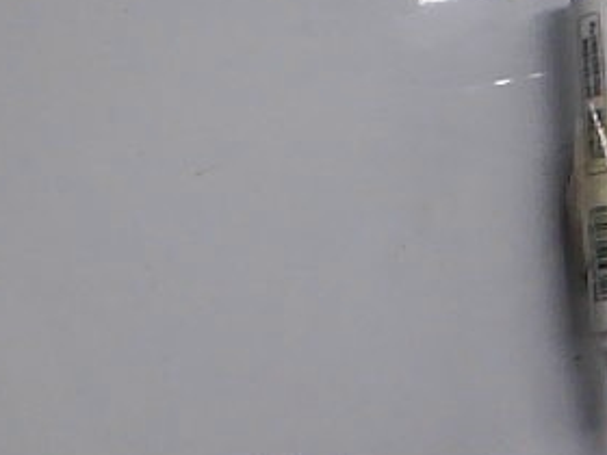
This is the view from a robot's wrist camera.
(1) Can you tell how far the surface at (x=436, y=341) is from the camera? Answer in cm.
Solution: 27.7 cm
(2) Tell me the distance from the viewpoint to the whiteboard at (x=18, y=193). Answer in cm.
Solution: 29.9 cm
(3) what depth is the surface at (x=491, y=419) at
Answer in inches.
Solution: 10.6 in
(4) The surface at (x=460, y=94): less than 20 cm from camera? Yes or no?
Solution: no
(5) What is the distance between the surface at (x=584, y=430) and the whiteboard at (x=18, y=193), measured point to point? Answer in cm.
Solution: 16.4 cm
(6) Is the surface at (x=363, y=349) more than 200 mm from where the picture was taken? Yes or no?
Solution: yes
